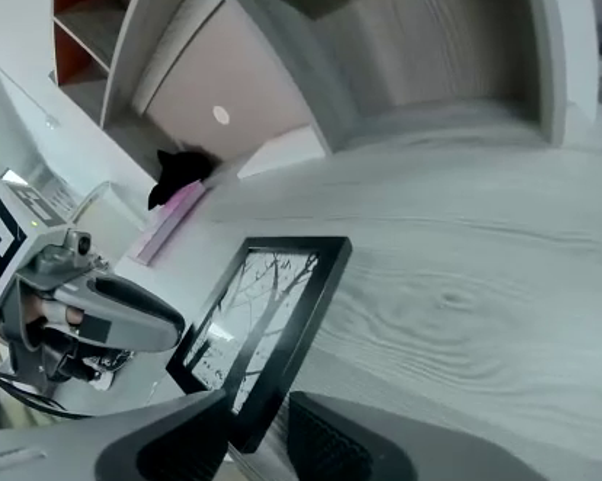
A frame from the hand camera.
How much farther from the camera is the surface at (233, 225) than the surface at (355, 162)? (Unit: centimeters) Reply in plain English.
By about 4.2 cm.
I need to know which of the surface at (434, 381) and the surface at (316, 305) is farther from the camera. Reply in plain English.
The more distant is the surface at (316, 305).
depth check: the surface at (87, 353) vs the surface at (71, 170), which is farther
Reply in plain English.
The surface at (71, 170) lies farther out.
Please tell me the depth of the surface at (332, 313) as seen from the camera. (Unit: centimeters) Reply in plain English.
The surface at (332, 313) sits about 13.5 cm away.
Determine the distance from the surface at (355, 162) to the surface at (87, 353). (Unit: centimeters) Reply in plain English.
Estimated: 34.4 cm.
